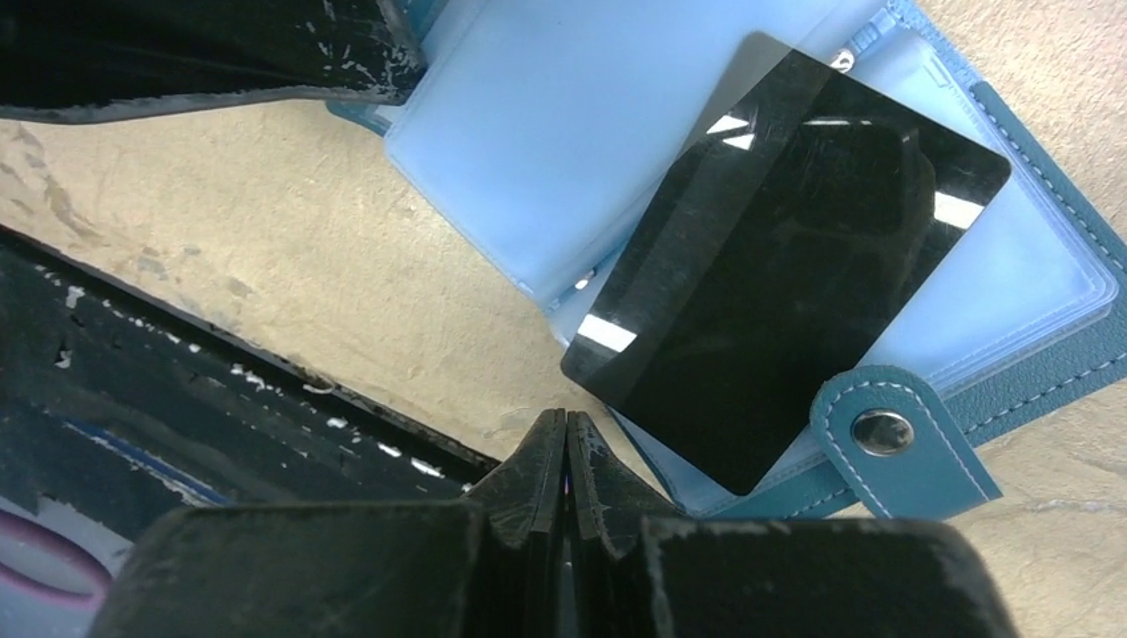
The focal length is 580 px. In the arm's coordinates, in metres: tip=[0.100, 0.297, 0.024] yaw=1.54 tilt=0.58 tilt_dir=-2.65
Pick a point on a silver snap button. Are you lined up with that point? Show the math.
Silver snap button: pixel (881, 431)
Spot straight below the gripper: (567, 429)
Offset right in the picture: about 0.067 m
Offset up in the picture: about 0.019 m
Picture right, in the arm's axes = (cos(yaw), sin(yaw)) = (cos(1.54), sin(1.54)) = (0.031, 1.000)
Picture up, in the arm's axes = (-sin(yaw), cos(yaw)) = (-1.000, 0.031)
Move = offset right * picture right + offset up * picture up = 0.067 * (0.031, 1.000) + 0.019 * (-1.000, 0.031) = (-0.017, 0.068) m
Goal = tip + move = (0.100, 0.297) + (-0.017, 0.068) = (0.083, 0.365) m
Distance to move = sqrt((-0.017)^2 + 0.068^2) = 0.070 m
Lined up (within 0.02 m)? 0.070 >= 0.02, so no
